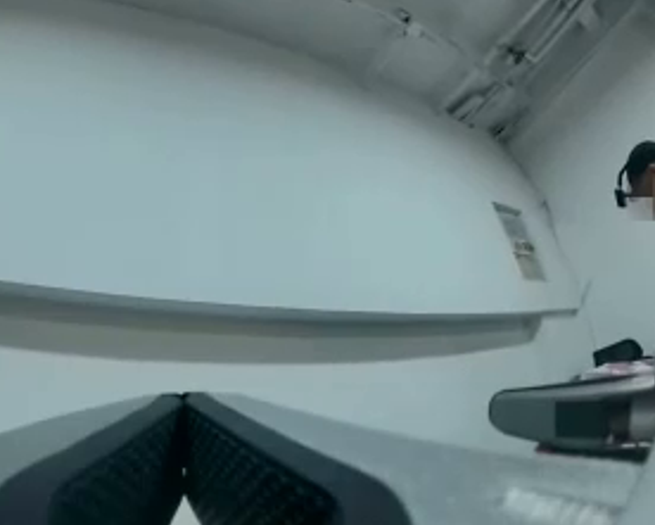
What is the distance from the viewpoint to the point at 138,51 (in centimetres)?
126.9

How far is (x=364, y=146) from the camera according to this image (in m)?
1.880

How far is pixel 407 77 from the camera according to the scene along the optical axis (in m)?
2.412

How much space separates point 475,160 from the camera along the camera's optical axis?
8.792ft

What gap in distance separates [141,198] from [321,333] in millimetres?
834

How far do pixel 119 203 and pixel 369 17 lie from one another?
71.45 inches

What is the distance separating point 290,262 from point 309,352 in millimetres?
346

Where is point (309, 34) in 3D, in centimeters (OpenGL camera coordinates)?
(-1.5, 131.4, -191.0)

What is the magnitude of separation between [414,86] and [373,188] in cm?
123.5

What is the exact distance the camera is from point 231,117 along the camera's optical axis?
1.410m

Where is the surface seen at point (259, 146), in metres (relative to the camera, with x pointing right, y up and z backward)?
(-0.258, 0.479, -1.431)

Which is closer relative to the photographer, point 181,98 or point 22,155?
point 22,155

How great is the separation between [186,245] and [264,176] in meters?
0.473

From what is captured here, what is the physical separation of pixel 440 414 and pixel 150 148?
162.0 cm

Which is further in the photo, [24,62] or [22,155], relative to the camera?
[24,62]

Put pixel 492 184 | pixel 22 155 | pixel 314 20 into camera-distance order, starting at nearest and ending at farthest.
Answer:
pixel 22 155, pixel 314 20, pixel 492 184

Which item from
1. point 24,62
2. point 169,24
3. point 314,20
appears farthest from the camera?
point 314,20

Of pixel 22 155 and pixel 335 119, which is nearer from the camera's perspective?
pixel 22 155

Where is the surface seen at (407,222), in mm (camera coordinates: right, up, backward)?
(375, 183, -1788)

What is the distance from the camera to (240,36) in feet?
5.768

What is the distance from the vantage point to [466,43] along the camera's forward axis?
2.474m

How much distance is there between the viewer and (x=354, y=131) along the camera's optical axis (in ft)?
6.212

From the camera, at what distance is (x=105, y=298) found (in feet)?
2.826
